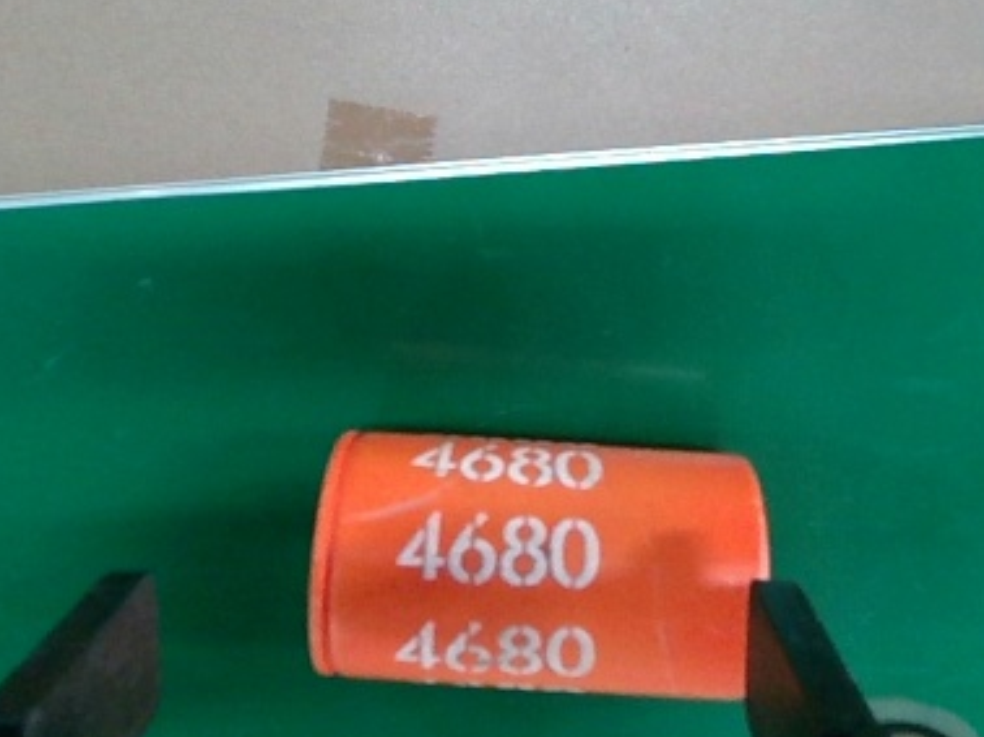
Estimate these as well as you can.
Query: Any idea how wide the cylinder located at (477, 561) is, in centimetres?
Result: Around 4.3 centimetres across.
